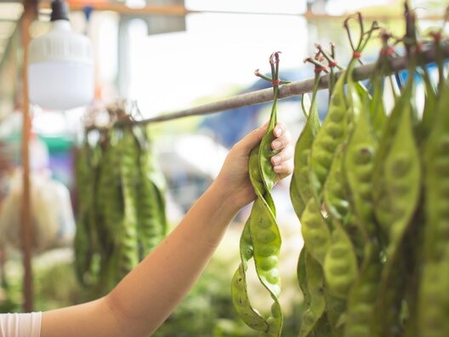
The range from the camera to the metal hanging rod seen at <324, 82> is 45.9 in.
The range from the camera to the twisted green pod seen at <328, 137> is 44.0 in.
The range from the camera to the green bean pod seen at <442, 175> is 37.9 in.
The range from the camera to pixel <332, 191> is 43.1 in.
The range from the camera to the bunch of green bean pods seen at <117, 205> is 74.5 in.
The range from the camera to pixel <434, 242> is 37.5 in.
